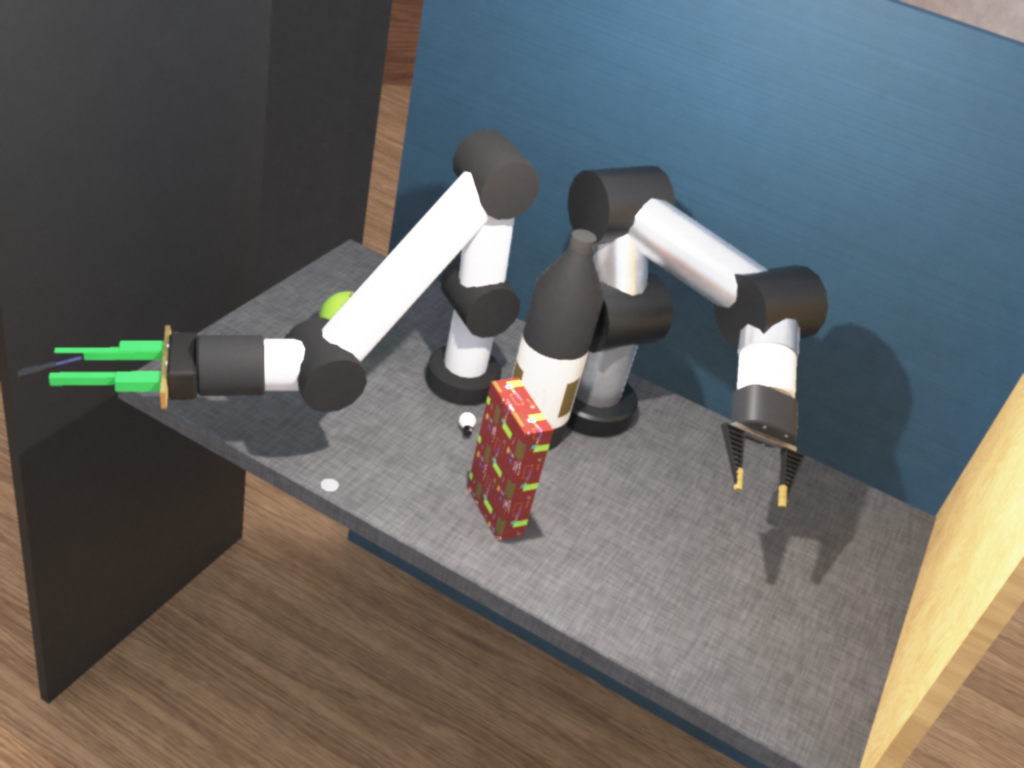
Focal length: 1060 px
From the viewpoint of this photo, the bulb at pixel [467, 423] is 1.4 m away.
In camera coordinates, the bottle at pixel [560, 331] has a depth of 1.3 m.
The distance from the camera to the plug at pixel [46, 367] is 1.2 m.
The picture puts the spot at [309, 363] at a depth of 1.2 m.
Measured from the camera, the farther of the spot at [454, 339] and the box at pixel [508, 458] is the spot at [454, 339].
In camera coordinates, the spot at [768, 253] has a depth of 1.6 m.
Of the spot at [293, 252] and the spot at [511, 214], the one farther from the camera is the spot at [293, 252].
